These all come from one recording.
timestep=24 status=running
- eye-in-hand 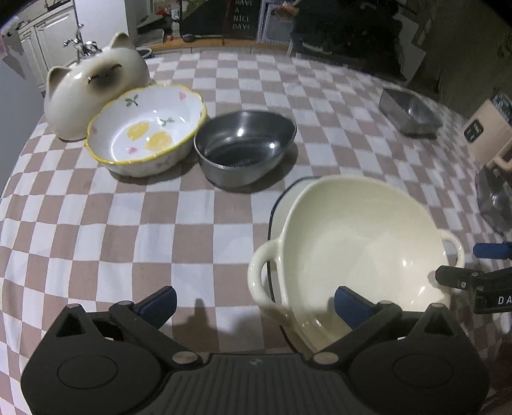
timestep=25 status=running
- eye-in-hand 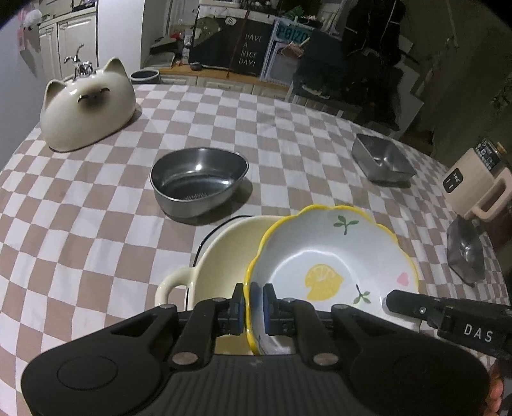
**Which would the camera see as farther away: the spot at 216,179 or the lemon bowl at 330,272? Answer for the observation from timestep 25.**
the spot at 216,179

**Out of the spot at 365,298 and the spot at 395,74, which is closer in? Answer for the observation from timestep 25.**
the spot at 365,298

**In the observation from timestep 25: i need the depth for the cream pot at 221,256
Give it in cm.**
19.2 centimeters

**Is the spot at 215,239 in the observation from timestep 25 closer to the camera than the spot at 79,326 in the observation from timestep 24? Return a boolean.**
false

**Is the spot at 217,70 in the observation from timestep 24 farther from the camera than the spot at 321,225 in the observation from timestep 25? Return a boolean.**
true

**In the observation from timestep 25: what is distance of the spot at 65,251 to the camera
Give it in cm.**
20.7 centimeters

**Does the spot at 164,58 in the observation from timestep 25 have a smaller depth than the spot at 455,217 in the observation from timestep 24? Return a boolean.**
false

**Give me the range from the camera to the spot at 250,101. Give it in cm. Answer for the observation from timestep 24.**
32.5 centimeters

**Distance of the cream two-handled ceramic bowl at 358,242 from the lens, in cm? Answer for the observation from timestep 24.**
21.6 centimeters

